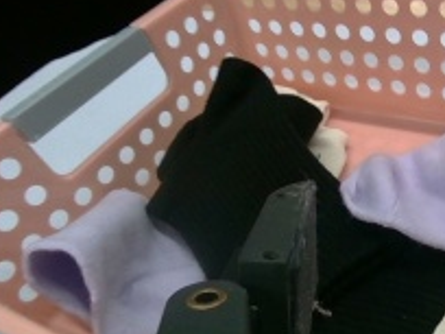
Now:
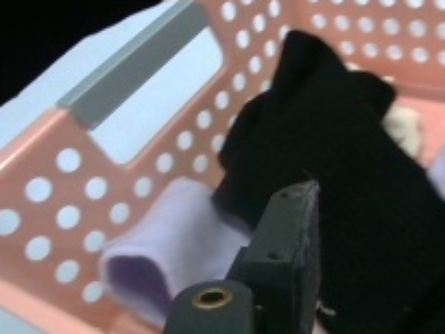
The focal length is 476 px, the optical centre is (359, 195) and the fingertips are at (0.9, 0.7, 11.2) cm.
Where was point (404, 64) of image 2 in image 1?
[336, 90]
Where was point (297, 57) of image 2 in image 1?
[231, 82]
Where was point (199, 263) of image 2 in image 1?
[127, 264]
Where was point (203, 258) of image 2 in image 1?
[131, 261]
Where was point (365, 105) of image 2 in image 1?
[288, 125]
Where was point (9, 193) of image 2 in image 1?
out of view
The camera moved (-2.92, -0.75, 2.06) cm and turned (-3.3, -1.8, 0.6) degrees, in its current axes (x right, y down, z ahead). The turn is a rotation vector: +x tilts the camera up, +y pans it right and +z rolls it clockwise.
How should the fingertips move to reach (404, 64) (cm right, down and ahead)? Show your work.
Match in image 1: (336, 90)
Lens distortion: small
Corrected for the turn = (336, 90) rotated by (3.3, 1.8, -0.6) degrees = (349, 61)
Disparity in x = 349 - 404 = -55 px
Pixels from centre = 349 - 359 = -10 px
Depth = (focal length * move right - pixels from centre * move ahead) / disparity = (476 * (-2.92) - (-10) * 2.06) / (-55) = (-1389.92 - (-20.6)) / (-55) = -1369.32 / (-55) = 24.9 cm
Right of the camera = (x - centre x) * depth / focal length = (404 - 359) * 24.9 / 476 = 2.4 cm
Down from the camera = (y - centre y) * depth / focal length = (64 - 195) * 24.9 / 476 = -6.9 cm
From the fingertips = (right, down, depth) - fingertips = (2.4, -6.9, 24.9) - (0.9, 0.7, 11.2) = (1.5, -7.6, 13.7) cm
If I closed now, would that point be between the fingertips? no
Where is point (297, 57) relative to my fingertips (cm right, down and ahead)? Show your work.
Match in image 1: (231, 82)
Lens distortion: small
Corrected for the turn = (231, 82) rotated by (3.3, 1.8, -0.6) degrees = (244, 55)
Disparity in x = 244 - 297 = -53 px
Pixels from centre = 244 - 359 = -115 px
Depth = (focal length * move right - pixels from centre * move ahead) / disparity = (476 * (-2.92) - (-115) * 2.06) / (-53) = (-1389.92 - (-236.9)) / (-53) = -1153.02 / (-53) = 21.8 cm
Right of the camera = (x - centre x) * depth / focal length = (297 - 359) * 21.8 / 476 = -2.8 cm
Down from the camera = (y - centre y) * depth / focal length = (57 - 195) * 21.8 / 476 = -6.3 cm
From the fingertips = (right, down, depth) - fingertips = (-2.8, -6.3, 21.8) - (0.9, 0.7, 11.2) = (-3.7, -7.0, 10.6) cm
If I closed now, would that point be between the fingertips? no
